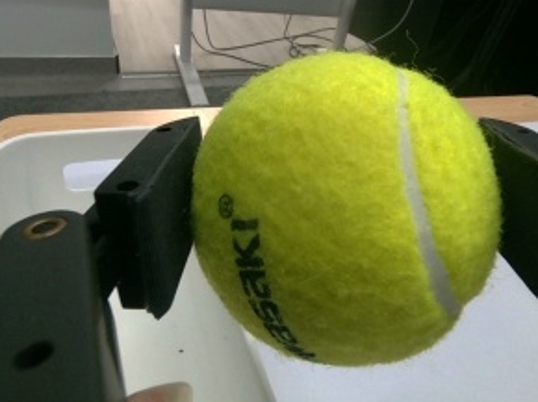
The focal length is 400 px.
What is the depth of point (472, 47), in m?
1.732
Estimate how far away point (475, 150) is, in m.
0.072
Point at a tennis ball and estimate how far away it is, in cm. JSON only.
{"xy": [345, 202], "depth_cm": 6.0}
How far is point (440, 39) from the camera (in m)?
1.867
